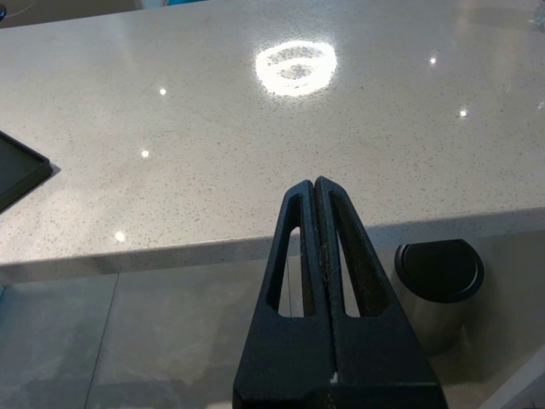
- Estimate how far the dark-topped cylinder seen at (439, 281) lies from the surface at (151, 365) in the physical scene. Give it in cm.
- About 82.0 cm
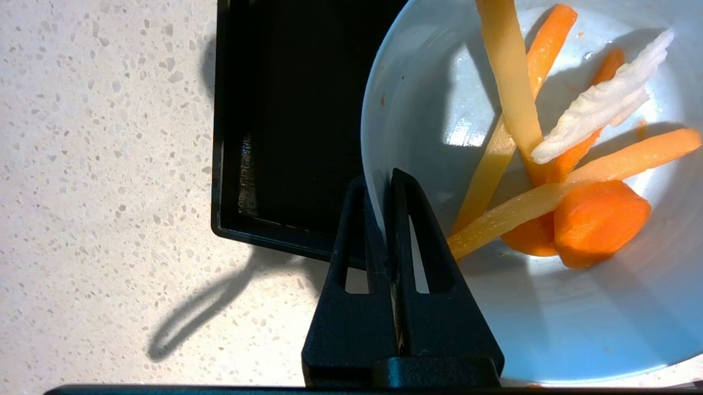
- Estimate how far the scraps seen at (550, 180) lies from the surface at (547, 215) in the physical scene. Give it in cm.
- About 1.3 cm
